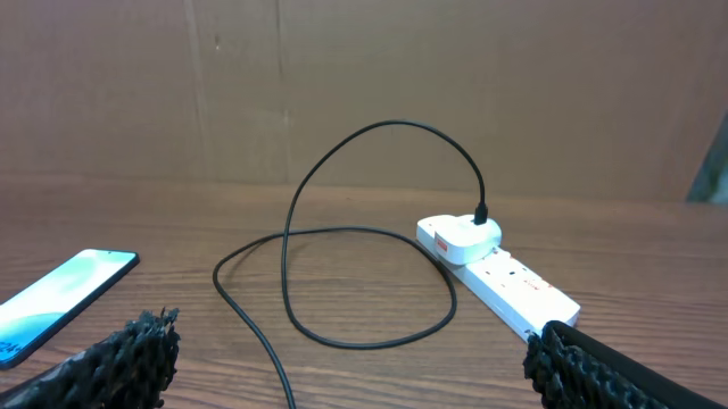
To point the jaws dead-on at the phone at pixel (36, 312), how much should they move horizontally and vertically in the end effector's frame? It's 0.305 meters left and 0.165 meters down in the gripper's frame.
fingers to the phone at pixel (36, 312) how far My estimate: 0.397 meters.
